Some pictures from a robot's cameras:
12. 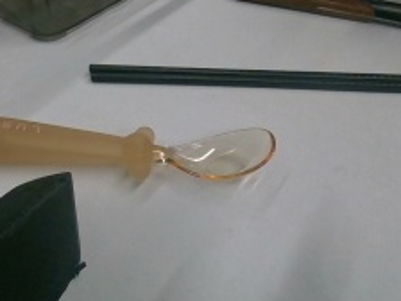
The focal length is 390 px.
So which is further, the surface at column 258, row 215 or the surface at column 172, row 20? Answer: The surface at column 172, row 20
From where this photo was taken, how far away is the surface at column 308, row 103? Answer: 20.0 centimeters
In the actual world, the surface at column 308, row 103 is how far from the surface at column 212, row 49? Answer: 6.5 centimeters
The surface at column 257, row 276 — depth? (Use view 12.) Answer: 13.4 centimeters
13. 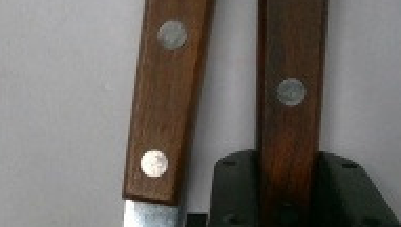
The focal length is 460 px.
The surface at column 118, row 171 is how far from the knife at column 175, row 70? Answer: 2.9 centimeters
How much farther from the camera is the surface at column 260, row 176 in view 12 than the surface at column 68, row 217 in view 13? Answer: 5.4 centimeters
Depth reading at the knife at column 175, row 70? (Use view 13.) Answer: 9.9 centimeters
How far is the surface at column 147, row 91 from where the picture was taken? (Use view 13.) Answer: 10.0 centimeters
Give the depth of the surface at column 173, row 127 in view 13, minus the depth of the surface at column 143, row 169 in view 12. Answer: -5.5 centimeters
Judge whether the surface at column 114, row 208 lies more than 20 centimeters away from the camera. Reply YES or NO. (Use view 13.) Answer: NO
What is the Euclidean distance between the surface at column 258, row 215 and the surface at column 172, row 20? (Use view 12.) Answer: 14.3 centimeters
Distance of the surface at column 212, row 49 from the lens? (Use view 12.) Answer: 22.4 centimeters
